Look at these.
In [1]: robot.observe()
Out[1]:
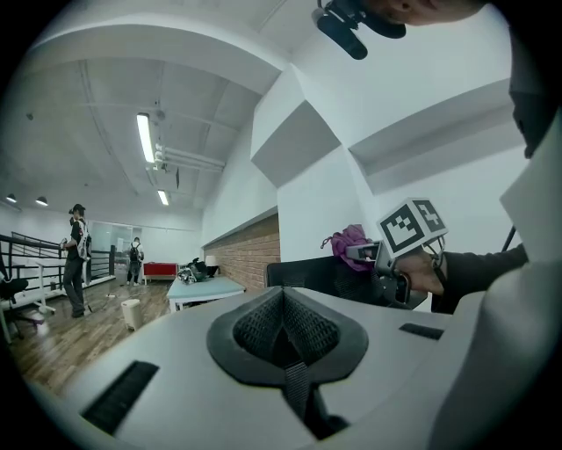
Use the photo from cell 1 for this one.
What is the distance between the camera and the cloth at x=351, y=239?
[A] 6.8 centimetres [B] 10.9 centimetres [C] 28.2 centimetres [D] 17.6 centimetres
[C] 28.2 centimetres
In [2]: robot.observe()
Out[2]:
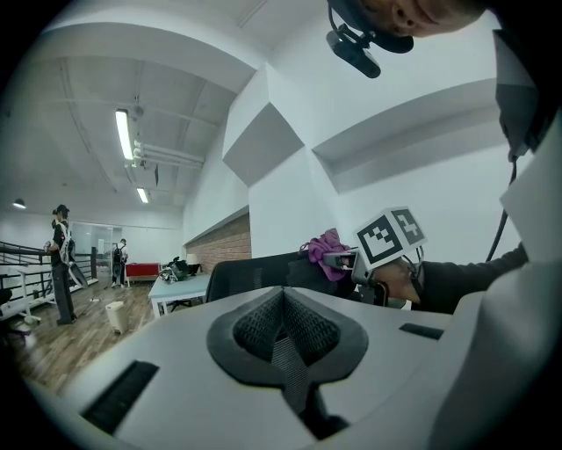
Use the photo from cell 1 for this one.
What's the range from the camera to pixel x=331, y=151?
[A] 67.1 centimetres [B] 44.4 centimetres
[B] 44.4 centimetres
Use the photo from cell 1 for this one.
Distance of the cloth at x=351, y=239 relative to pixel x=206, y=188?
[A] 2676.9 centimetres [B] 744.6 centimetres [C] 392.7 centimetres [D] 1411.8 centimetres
[C] 392.7 centimetres
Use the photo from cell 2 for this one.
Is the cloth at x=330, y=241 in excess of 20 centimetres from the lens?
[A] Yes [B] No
[A] Yes
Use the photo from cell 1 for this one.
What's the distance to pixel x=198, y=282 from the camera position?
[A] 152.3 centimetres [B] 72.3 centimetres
[A] 152.3 centimetres
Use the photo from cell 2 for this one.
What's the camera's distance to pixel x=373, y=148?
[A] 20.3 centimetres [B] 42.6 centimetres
[B] 42.6 centimetres
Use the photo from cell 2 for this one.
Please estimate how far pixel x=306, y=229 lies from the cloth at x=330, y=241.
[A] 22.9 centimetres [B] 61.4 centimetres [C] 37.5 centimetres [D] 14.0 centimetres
[D] 14.0 centimetres
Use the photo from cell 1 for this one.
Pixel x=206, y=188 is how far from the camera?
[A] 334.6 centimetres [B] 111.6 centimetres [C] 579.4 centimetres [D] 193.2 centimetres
[A] 334.6 centimetres
